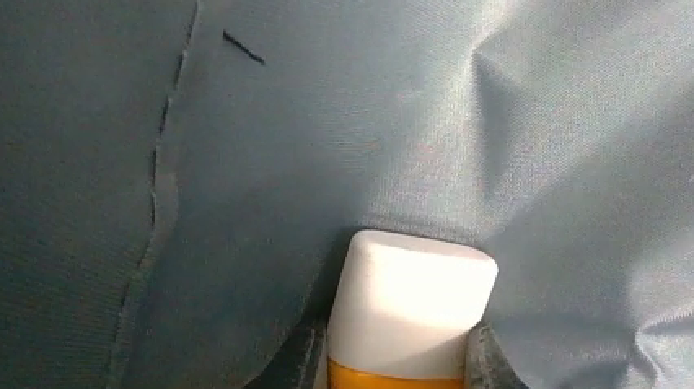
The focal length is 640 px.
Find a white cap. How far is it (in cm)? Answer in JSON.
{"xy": [411, 298], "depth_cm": 12.0}
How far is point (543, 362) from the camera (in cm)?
14.6
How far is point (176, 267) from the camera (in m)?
0.120
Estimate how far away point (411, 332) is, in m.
0.123
